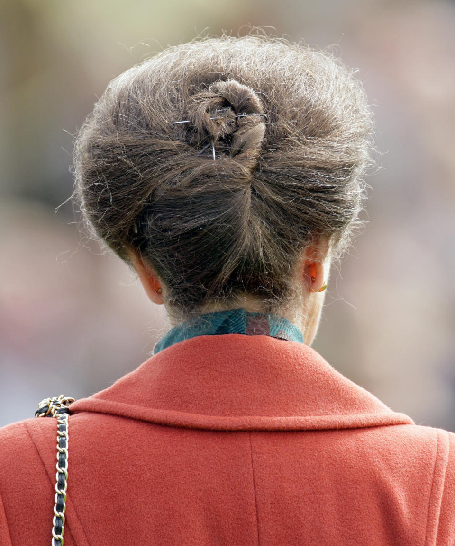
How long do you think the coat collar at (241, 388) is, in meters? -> about 0.277 meters
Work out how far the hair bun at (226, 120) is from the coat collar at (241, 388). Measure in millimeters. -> about 227 millimeters
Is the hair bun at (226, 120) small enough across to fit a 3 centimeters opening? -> no
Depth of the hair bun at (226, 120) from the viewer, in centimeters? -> about 78.2 centimeters
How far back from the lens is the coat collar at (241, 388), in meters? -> about 0.756 meters
